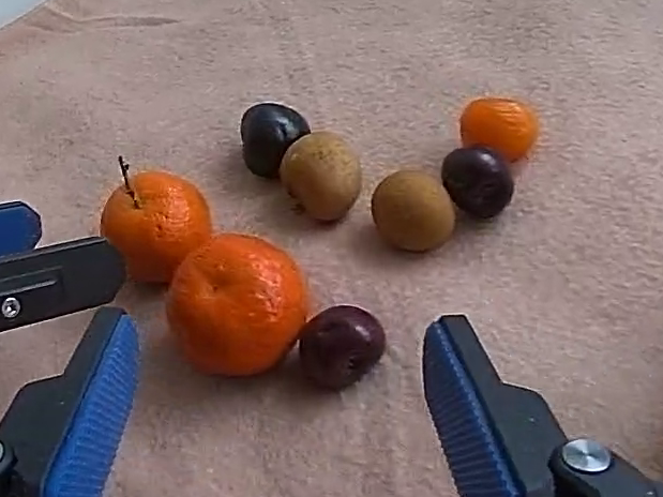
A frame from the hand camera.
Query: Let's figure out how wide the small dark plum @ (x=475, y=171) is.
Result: 2.2 centimeters
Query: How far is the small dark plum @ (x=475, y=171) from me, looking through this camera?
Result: 20.3 centimeters
